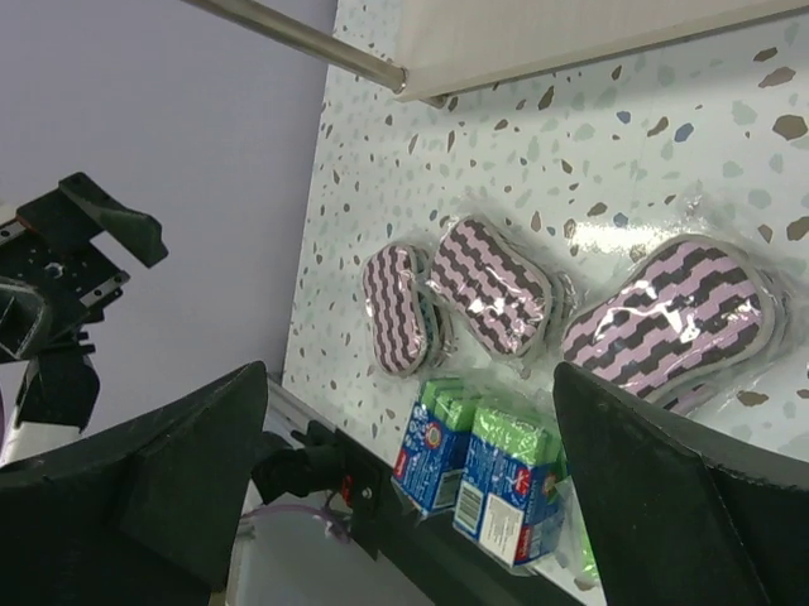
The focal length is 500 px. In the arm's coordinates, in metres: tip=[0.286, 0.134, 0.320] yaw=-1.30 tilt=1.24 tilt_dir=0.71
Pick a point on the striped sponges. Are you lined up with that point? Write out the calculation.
Striped sponges: pixel (492, 284)
Going straight down, the gripper lands at: (755, 378)
Offset right in the image ~ -0.186 m
Offset up in the image ~ 0.088 m
Image right, in the arm's axes = (cos(yaw), sin(yaw)) = (cos(-1.30), sin(-1.30)) = (0.267, -0.964)
Image up, in the arm's axes = (-sin(yaw), cos(yaw)) = (0.964, 0.267)
Move = offset right * image right + offset up * image up = -0.186 * (0.267, -0.964) + 0.088 * (0.964, 0.267) = (0.035, 0.203) m
New position = tip + move = (0.286, 0.134) + (0.035, 0.203) = (0.321, 0.337) m
Distance to move = sqrt(0.035**2 + 0.203**2) = 0.206 m
Lined up (within 0.02 m)? 0.206 >= 0.02, so no
